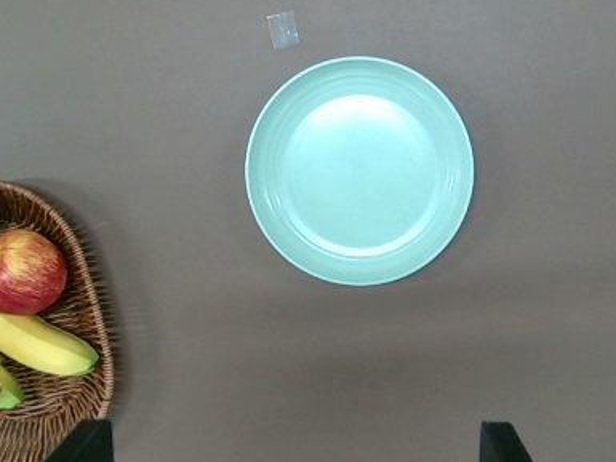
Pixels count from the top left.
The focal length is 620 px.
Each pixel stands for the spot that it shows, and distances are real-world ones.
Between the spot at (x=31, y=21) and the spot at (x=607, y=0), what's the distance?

Best guess: 0.515 m.

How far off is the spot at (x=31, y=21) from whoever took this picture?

Close to 0.573 m.

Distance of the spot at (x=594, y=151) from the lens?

The depth is 0.524 m.

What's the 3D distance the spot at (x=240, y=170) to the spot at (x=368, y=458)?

Roughly 0.295 m.

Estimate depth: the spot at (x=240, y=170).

Looks like 0.568 m.

